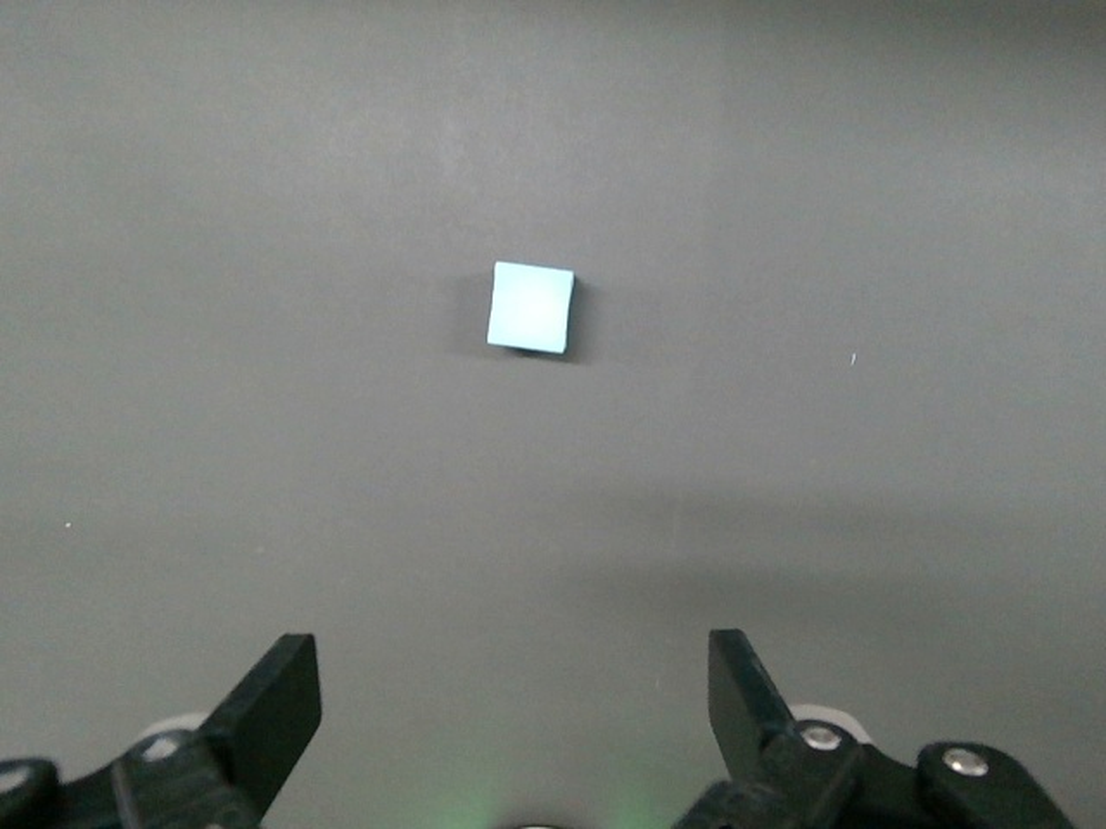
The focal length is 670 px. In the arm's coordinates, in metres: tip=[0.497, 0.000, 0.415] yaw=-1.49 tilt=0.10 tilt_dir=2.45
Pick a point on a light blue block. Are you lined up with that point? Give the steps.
Light blue block: pixel (531, 294)
Where the gripper would land: (581, 415)
Error right in the picture ≈ -0.034 m
Error up in the picture ≈ 0.102 m
Picture right, in the arm's axes = (cos(yaw), sin(yaw)) = (cos(-1.49), sin(-1.49)) = (0.081, -0.997)
Picture up, in the arm's axes = (-sin(yaw), cos(yaw)) = (0.997, 0.081)
Move = error right · picture right + error up · picture up = -0.034 · (0.081, -0.997) + 0.102 · (0.997, 0.081) = (0.099, 0.042) m
Goal = tip + move = (0.497, 0.000) + (0.099, 0.042) = (0.596, 0.042) m
Distance to move = √(0.099² + 0.042²) = 0.108 m
Lined up (within 0.02 m)? 0.108 ≥ 0.02, so no
